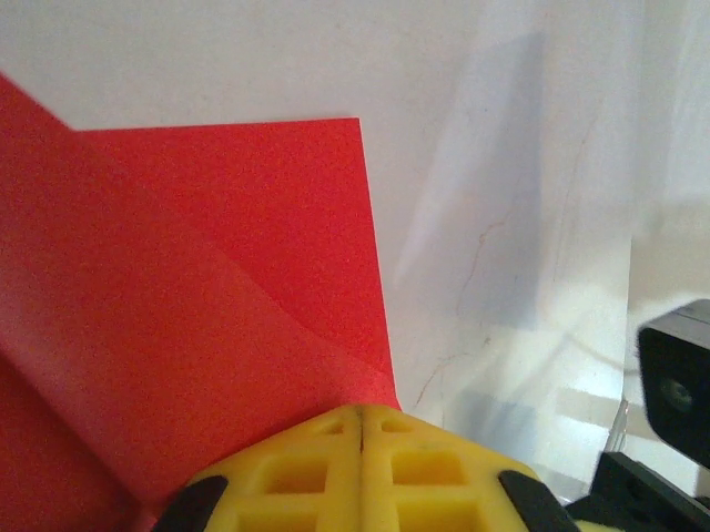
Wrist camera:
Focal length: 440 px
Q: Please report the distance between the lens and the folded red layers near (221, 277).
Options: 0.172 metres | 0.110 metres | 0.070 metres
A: 0.070 metres
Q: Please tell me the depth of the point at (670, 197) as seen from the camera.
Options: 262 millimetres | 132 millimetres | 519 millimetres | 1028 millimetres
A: 519 millimetres
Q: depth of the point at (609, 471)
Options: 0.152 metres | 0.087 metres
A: 0.152 metres
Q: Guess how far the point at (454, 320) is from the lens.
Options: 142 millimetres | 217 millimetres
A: 142 millimetres
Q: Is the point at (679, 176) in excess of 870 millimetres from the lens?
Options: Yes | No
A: No
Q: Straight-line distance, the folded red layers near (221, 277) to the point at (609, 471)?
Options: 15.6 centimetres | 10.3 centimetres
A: 15.6 centimetres
